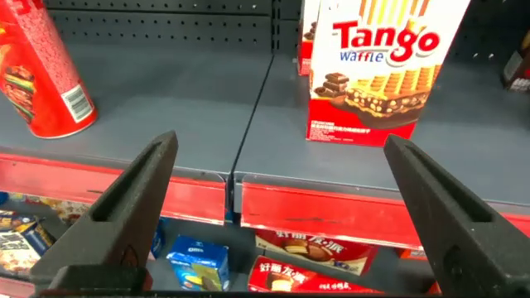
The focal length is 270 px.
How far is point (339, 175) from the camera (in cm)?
24.3
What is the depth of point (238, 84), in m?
0.381
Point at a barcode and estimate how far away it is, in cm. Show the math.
Pixel: (76, 103)
Edge pixels: (70, 90), (85, 117)
Size in the image = √((85 - 70)² + (117 - 90)²) = 31 px
Physical size ≈ 3.1 cm
Distance from the camera = focal length × physical size / size in the image = 270 × 3.1 / 31 = 27.0 cm
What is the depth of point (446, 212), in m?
0.081
